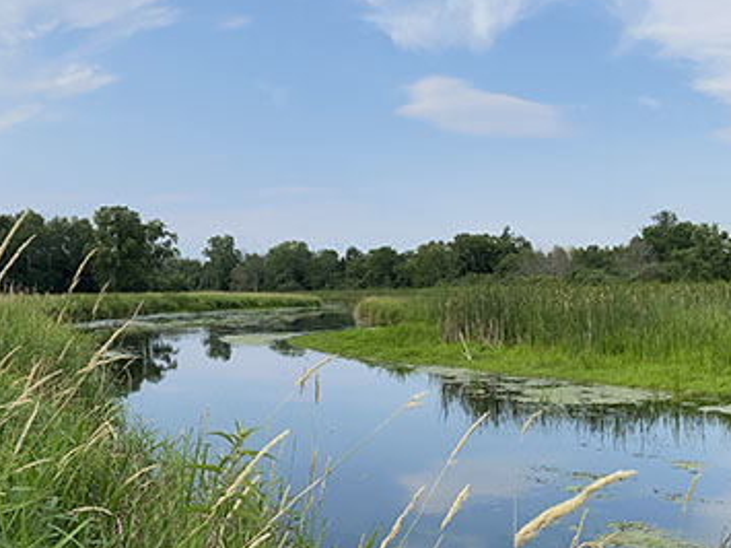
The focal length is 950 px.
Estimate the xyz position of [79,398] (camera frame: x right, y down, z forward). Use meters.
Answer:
(-2.58, 1.15, 8.89)

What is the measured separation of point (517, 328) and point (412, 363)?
228 centimetres

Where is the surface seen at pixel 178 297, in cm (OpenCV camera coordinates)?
(-898, 123, 4737)

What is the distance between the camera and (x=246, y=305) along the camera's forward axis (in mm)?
53146

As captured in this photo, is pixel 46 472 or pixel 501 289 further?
pixel 501 289

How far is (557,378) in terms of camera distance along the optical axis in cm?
1424

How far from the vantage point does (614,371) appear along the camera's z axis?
46.6ft

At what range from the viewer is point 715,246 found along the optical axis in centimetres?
5824

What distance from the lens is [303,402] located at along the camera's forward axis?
39.3 ft

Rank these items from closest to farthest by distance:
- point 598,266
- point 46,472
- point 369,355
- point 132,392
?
point 46,472 < point 132,392 < point 369,355 < point 598,266

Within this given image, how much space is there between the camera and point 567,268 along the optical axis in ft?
186

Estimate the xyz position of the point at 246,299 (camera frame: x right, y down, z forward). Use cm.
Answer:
(-668, 157, 5544)

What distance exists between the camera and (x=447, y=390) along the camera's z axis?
13.8 m

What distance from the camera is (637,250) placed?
6113 centimetres

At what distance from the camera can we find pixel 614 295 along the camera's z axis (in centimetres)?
1748

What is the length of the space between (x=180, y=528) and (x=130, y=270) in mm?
59283

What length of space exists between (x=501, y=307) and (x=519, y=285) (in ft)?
5.35

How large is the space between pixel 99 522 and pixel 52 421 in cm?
148

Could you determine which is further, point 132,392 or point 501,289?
point 501,289

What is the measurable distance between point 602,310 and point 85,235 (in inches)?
1983

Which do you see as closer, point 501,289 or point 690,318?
point 690,318

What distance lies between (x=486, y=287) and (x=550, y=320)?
280 cm

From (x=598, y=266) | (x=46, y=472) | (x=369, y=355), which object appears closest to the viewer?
(x=46, y=472)
